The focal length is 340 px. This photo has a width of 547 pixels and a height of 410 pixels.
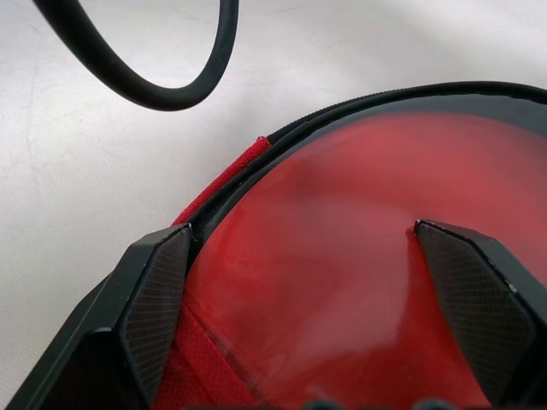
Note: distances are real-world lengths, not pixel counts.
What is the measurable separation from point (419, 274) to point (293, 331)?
0.134 ft

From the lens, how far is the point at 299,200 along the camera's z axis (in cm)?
10.6

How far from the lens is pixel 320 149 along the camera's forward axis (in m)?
0.113

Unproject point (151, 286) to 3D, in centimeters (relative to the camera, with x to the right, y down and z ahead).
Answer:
(-2.4, 1.7, 6.9)

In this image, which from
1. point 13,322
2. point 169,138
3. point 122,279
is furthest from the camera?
point 169,138

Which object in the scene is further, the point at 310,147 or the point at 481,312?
the point at 310,147

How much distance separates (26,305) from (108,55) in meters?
0.083

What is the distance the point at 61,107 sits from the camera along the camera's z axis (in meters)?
0.144

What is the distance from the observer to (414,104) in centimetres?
12.1

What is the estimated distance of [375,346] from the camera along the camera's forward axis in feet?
0.287

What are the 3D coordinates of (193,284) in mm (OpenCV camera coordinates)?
(-21, 22, 92)

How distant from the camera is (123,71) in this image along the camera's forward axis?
0.224 feet

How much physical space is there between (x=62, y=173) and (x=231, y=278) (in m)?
0.084

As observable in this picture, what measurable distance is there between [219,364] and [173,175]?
75mm

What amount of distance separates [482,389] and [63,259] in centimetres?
12.3

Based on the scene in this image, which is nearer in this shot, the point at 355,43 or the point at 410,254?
the point at 410,254

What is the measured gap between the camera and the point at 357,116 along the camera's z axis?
0.386 ft

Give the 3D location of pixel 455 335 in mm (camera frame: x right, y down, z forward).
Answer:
(44, 31, 79)

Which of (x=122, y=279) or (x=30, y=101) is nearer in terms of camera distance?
(x=122, y=279)

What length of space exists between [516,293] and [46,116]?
0.171 meters

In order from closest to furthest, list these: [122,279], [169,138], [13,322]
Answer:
[122,279] → [13,322] → [169,138]

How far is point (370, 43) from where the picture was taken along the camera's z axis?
0.600 ft

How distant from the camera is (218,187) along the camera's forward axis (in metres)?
0.104
